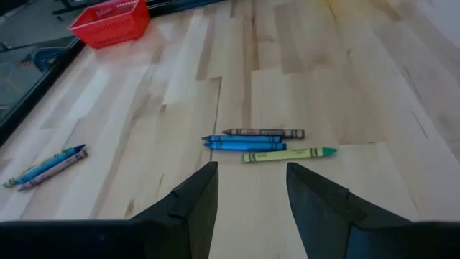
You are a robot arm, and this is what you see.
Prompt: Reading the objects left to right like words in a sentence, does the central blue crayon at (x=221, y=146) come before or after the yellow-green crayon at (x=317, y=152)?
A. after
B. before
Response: B

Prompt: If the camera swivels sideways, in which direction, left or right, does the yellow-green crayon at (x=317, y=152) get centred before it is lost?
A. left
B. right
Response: B

